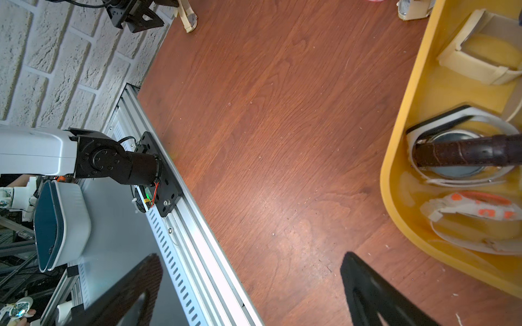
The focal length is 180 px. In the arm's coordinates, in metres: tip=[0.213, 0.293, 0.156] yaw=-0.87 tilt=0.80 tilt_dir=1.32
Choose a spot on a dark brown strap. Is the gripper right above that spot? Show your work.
Dark brown strap: pixel (466, 152)
Going straight down, the gripper lands at: (317, 224)
Error right in the image ≈ 0.111 m
Error up in the image ≈ 0.062 m
Image right, in the arm's axes = (cos(yaw), sin(yaw)) = (cos(-0.87), sin(-0.87)) = (0.645, -0.764)
Image up, in the arm's axes = (-sin(yaw), cos(yaw)) = (0.764, 0.645)
Move = error right * image right + error up * image up = 0.111 * (0.645, -0.764) + 0.062 * (0.764, 0.645) = (0.119, -0.045) m
New position = tip + move = (0.213, 0.293) + (0.119, -0.045) = (0.332, 0.248) m
Length of the move = sqrt(0.119^2 + (-0.045)^2) = 0.127 m
Lined up (within 0.02 m)? 0.127 >= 0.02, so no
